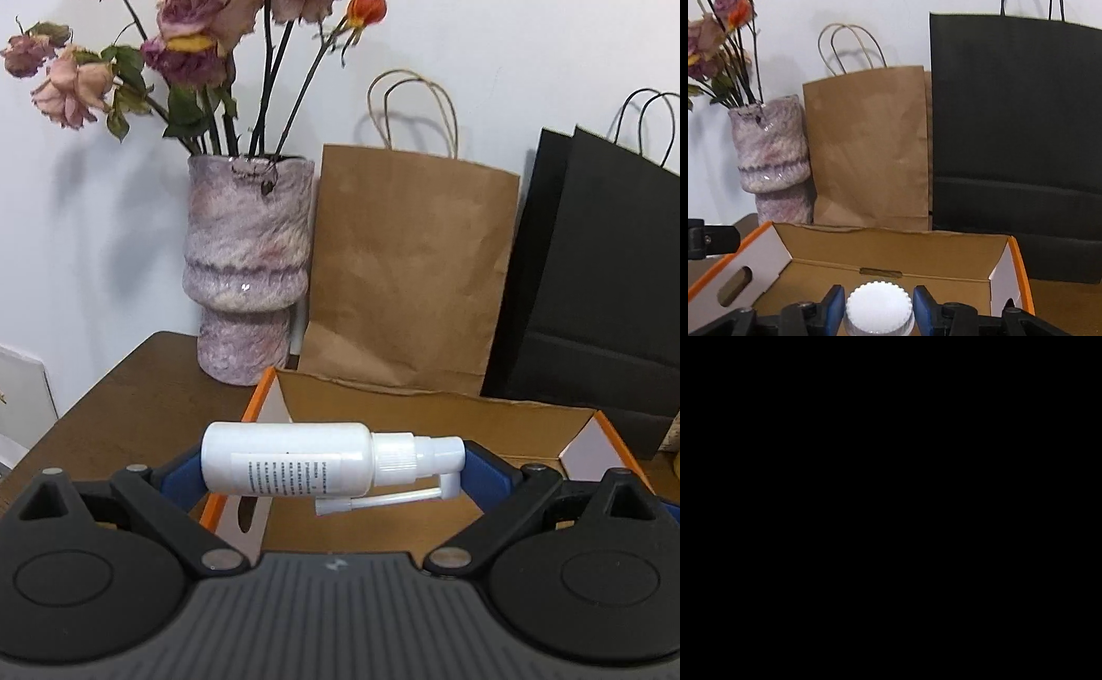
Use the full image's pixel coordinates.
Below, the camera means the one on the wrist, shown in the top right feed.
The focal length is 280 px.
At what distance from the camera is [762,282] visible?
31.8 cm

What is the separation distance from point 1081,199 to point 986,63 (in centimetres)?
19.2

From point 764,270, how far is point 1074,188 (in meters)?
0.410

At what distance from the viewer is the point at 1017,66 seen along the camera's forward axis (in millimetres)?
279

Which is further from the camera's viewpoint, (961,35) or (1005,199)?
(1005,199)

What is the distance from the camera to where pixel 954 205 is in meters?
0.340

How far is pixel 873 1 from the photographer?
402 mm

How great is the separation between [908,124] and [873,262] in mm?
194

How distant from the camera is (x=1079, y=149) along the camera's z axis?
10.73 inches

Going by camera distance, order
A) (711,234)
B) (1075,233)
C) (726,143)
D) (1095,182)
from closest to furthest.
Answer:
(711,234) < (1095,182) < (1075,233) < (726,143)

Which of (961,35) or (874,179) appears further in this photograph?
(874,179)

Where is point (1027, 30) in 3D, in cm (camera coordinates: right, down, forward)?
(14.8, -16.3, 26.4)

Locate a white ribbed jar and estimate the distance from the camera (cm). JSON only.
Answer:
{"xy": [878, 311], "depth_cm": 10.9}

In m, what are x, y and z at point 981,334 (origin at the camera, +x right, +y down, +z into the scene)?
(0.031, 0.056, 0.081)

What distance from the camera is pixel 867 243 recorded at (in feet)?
1.147

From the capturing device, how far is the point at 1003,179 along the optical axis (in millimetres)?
315

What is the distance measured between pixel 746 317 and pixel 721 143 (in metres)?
0.657

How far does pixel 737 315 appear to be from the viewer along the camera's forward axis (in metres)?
0.071
